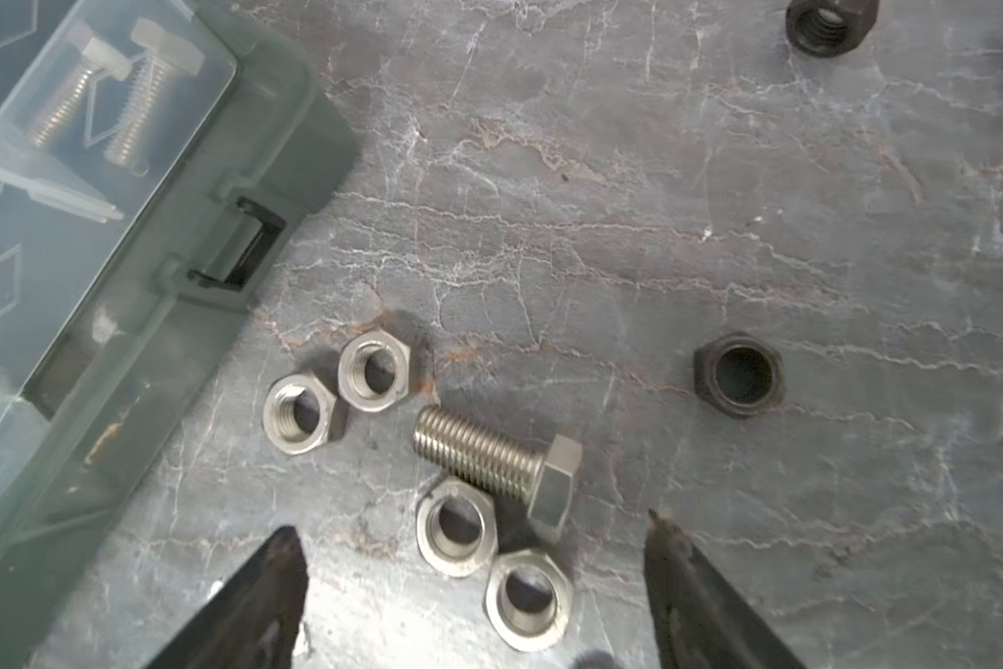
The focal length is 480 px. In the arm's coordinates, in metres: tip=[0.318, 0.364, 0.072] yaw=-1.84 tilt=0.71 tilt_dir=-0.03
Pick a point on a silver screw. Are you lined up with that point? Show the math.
Silver screw: at (480, 455)
Where the gripper would land if lowered vertically: (499, 503)
Error right in the image ≈ -0.004 m
Error up in the image ≈ 0.012 m
Image right, in the arm's axes = (cos(yaw), sin(yaw)) = (cos(-1.84), sin(-1.84)) = (-0.266, -0.964)
Image up, in the arm's axes = (-sin(yaw), cos(yaw)) = (0.964, -0.266)
Move = error right × image right + error up × image up = -0.004 × (-0.266, -0.964) + 0.012 × (0.964, -0.266) = (0.013, 0.001) m
New position = tip + move = (0.318, 0.364) + (0.013, 0.001) = (0.331, 0.365) m
Length of the move = √(0.013² + 0.001²) = 0.013 m
Lined up (within 0.02 m)? 0.013 < 0.02, so yes
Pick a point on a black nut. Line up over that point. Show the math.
Black nut: at (835, 6)
Where the gripper would land if lowered vertically: (499, 503)
Error right in the image ≈ 0.102 m
Error up in the image ≈ 0.130 m
Image right, in the arm's axes = (cos(yaw), sin(yaw)) = (cos(-1.84), sin(-1.84)) = (-0.266, -0.964)
Image up, in the arm's axes = (-sin(yaw), cos(yaw)) = (0.964, -0.266)
Move = error right × image right + error up × image up = 0.102 × (-0.266, -0.964) + 0.130 × (0.964, -0.266) = (0.098, -0.133) m
New position = tip + move = (0.318, 0.364) + (0.098, -0.133) = (0.416, 0.231) m
Length of the move = √(0.098² + (-0.133)²) = 0.165 m
Already lined up (within 0.02 m)? 0.165 ≥ 0.02, so no
